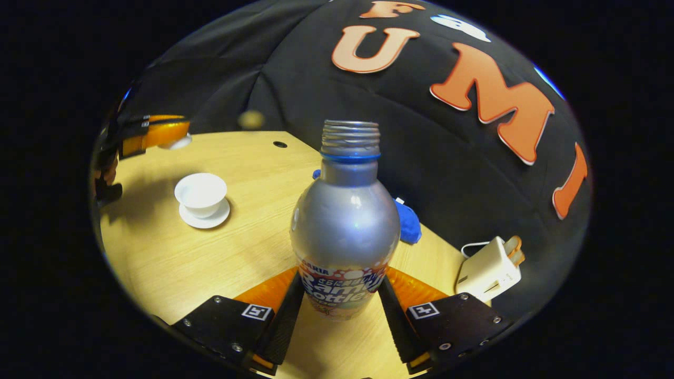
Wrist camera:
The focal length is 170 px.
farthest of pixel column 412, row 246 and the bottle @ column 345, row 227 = pixel column 412, row 246
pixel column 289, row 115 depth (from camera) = 53.8 centimeters
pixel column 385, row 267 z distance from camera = 8.9 centimeters
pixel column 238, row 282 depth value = 13.8 centimeters
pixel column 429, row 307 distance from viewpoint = 6.0 centimeters
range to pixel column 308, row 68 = 40.7 centimeters
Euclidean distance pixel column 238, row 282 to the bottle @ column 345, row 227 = 16.4 centimeters
